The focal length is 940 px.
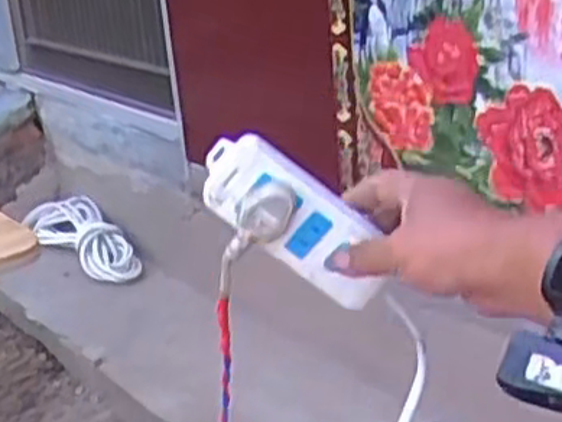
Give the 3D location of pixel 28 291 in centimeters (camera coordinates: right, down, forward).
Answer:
(-46.3, 14.6, 169.3)

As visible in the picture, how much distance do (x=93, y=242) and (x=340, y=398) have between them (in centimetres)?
66.9

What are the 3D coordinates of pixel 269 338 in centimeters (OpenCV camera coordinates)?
(-1.7, 18.4, 135.5)

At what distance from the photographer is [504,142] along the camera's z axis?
3.418ft

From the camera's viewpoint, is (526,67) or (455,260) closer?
(455,260)

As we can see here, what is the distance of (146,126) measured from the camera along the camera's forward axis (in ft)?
5.370

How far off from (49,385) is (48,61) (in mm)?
782

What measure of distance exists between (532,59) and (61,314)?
0.920 metres

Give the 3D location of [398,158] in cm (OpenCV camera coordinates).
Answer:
(13.7, -6.1, 114.9)

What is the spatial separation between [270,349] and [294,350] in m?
0.033

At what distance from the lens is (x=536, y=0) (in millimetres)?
1001

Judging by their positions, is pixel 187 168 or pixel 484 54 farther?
pixel 187 168

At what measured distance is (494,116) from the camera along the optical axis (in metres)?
1.053

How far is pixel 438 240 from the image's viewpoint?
0.581m

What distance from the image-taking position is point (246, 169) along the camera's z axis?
0.618m

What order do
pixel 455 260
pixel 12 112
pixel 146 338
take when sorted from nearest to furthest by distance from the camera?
pixel 455 260 → pixel 146 338 → pixel 12 112

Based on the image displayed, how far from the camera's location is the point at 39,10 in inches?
77.80

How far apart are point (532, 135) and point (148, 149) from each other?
0.816m

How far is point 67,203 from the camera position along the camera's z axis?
1934mm

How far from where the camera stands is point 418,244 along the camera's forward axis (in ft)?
1.927

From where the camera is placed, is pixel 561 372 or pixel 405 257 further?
pixel 405 257

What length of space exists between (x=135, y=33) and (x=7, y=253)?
0.939m

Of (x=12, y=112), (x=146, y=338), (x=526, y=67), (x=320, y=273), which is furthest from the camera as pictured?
(x=12, y=112)
